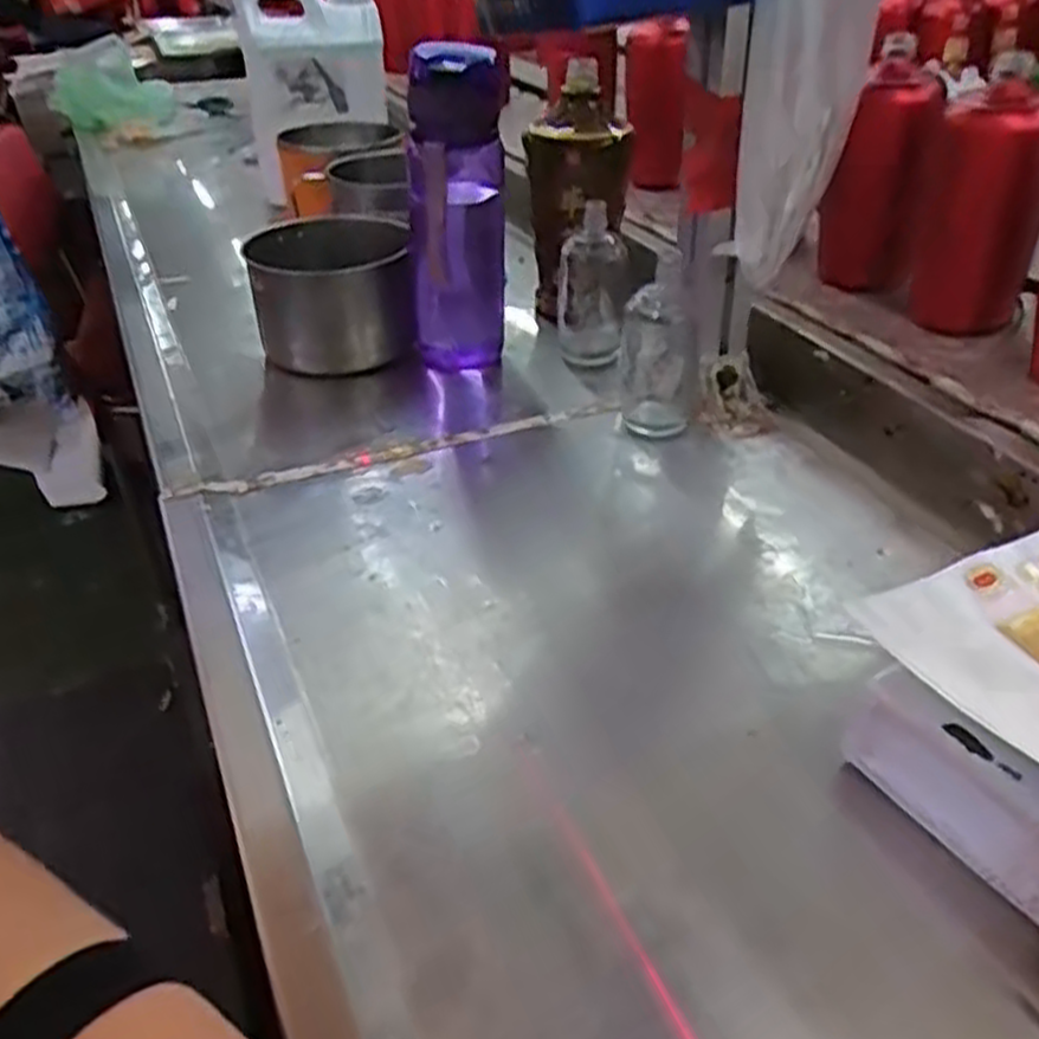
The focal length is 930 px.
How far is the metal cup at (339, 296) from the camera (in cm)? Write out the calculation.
Edge pixels: (251, 293), (414, 293)
Actual size ≈ 13.0 cm
Apparent size = 414 - 251 = 163 px
Depth = focal length * actual size / apparent size = 930 * 13.0 / 163 = 74.2 cm
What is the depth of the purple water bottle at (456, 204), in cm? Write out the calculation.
Edge pixels: (456, 42), (456, 370)
Actual size ≈ 24.5 cm
Apparent size = 370 - 42 = 328 px
Depth = focal length * actual size / apparent size = 930 * 24.5 / 328 = 69.5 cm
